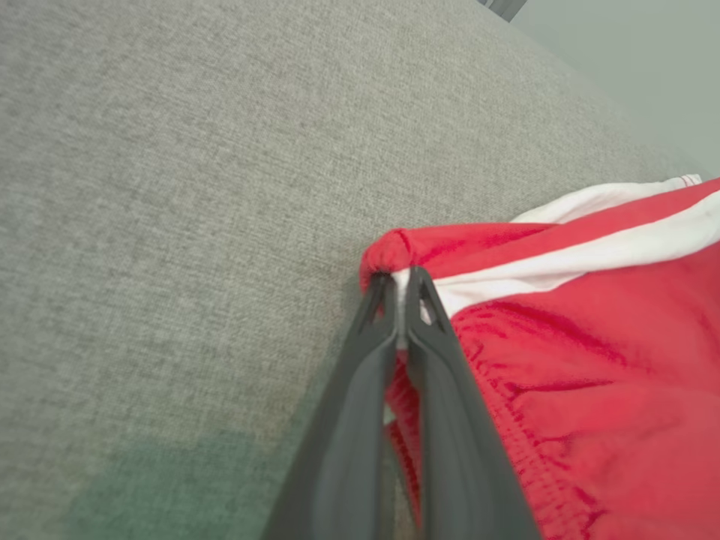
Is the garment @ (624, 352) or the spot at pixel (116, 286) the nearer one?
spot at pixel (116, 286)

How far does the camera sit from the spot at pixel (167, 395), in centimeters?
9.2

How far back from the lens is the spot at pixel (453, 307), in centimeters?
11.8

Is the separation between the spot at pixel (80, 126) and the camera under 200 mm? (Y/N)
Y

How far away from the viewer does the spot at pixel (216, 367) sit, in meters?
0.097

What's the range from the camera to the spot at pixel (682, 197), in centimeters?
17.8

